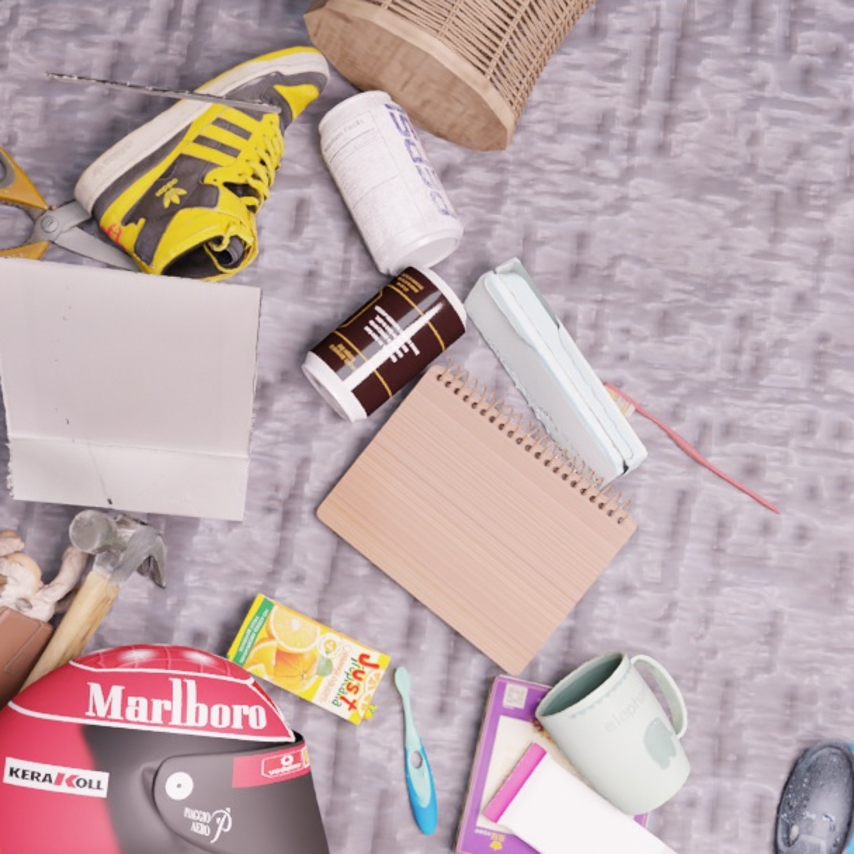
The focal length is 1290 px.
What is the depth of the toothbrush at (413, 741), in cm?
103.3
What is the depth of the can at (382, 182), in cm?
106.6
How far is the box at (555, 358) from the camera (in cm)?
105.6
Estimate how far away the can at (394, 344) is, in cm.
104.9
